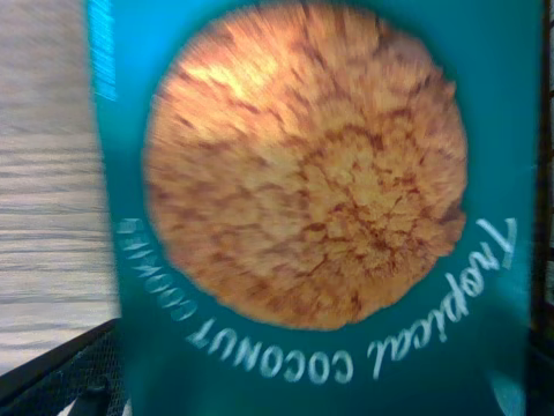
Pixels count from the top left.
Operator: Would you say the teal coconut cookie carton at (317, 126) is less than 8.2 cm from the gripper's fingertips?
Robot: Yes.
